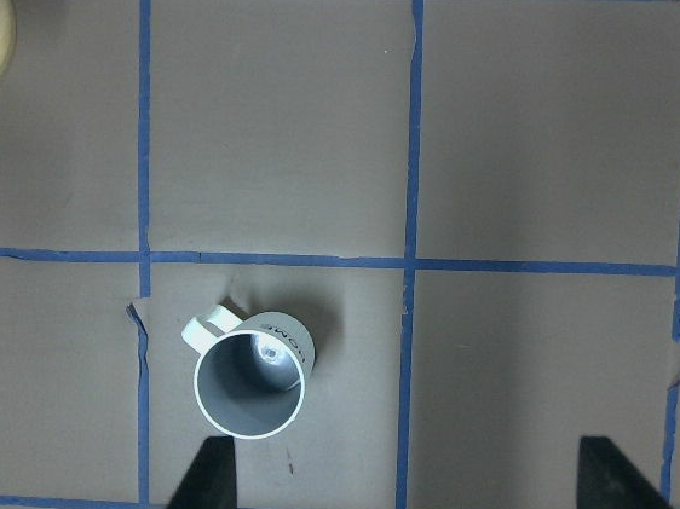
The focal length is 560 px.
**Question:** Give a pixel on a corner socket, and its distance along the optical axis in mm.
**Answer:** I can't find the corner socket in this picture.

